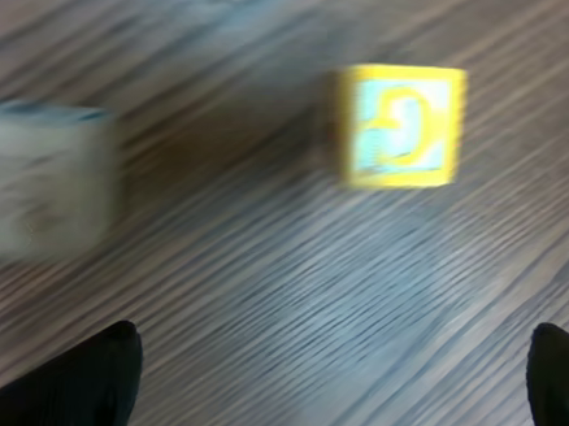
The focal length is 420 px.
Question: The block at (403, 100): nearer than 3 centimetres to the end effector's fingertips?
Answer: No.

